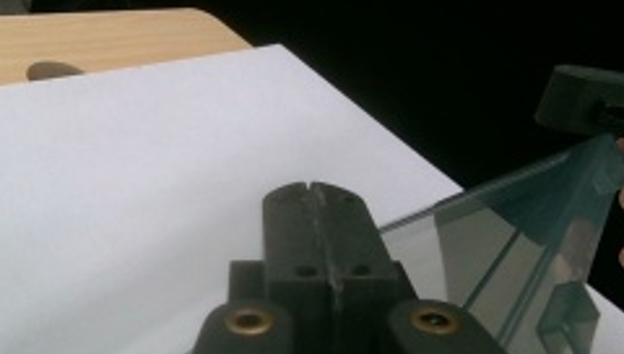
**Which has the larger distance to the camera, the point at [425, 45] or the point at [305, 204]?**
The point at [425, 45]

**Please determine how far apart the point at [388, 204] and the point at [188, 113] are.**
0.166 metres

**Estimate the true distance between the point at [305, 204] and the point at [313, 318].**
0.032 metres

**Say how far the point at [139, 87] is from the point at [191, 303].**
0.187 metres

